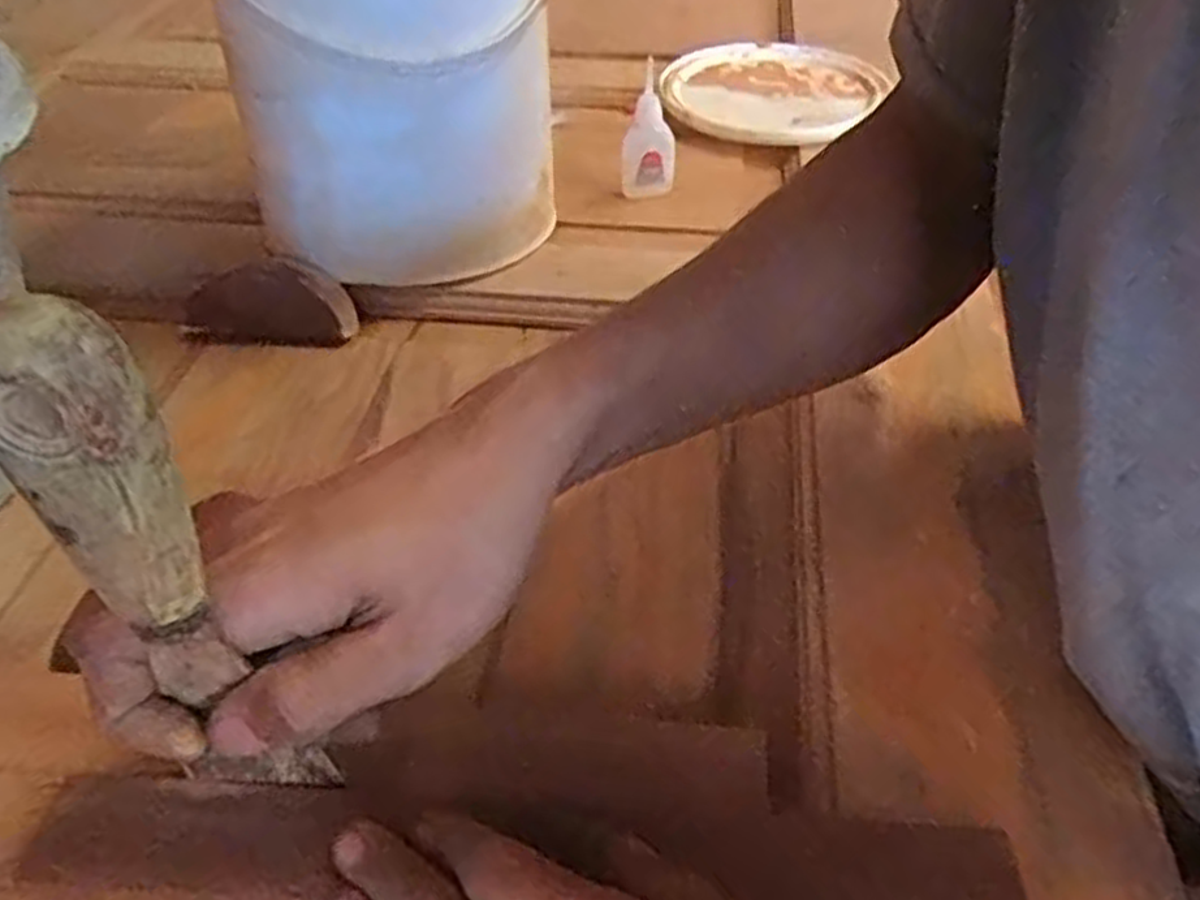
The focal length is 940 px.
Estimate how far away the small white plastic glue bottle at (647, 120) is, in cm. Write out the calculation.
Opposite edges: (648, 57), (648, 198)
Physical span: about 8.9 cm
Apparent span = 198 - 57 = 141 px
Depth = focal length * physical span / apparent span = 940 * 8.9 / 141 = 59.3 cm
